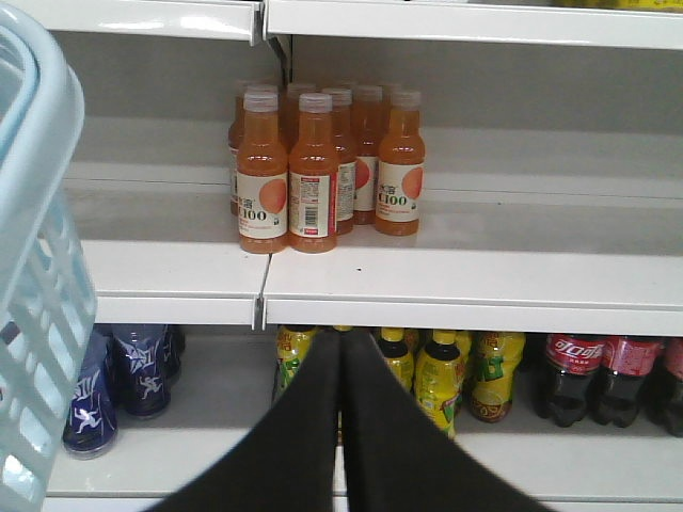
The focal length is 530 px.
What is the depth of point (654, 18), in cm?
46.6
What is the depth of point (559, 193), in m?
0.90
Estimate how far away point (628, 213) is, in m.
0.87
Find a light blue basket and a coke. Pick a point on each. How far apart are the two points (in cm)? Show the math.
Light blue basket: at (48, 303), depth ≈ 21.0 cm
Coke: at (572, 357), depth ≈ 77.9 cm
Difference across the image ≈ 48.2 cm
Depth difference = 77.9 − 21.0 = 56.9 cm
Straight-line distance = √(difference across the image² + depth difference²) = √(48.2² + 56.9²) = 74.6 cm
